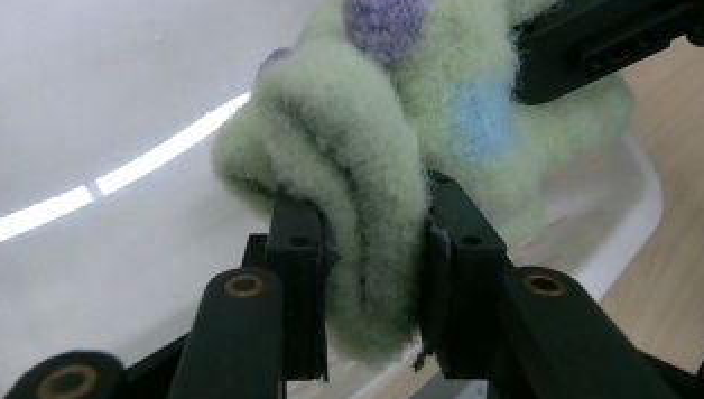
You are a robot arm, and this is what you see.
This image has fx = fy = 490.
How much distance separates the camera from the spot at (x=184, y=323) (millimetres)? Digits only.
169
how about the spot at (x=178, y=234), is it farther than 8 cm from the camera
yes
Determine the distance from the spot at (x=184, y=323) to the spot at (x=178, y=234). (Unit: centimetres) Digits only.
3.2
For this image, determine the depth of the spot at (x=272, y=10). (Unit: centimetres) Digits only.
21.8
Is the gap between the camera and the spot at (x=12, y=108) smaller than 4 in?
no
